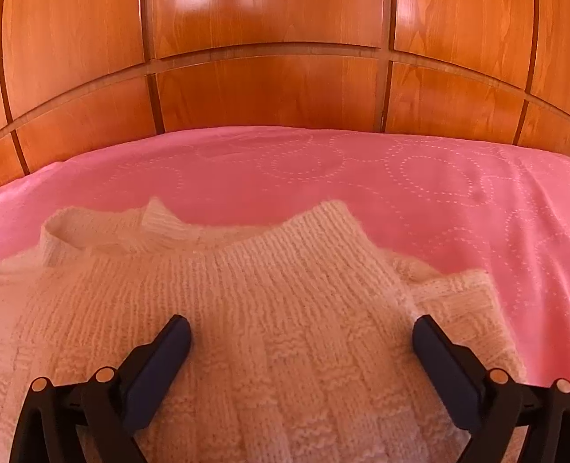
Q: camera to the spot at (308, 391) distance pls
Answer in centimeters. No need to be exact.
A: 9
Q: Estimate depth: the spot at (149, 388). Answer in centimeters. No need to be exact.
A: 7
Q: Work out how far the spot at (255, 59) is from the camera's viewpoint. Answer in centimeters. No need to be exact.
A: 37
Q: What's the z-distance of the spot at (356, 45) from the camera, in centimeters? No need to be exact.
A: 36
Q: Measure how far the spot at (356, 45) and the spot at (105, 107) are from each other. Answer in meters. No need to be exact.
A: 0.44
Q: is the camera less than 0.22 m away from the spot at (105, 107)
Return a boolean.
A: False
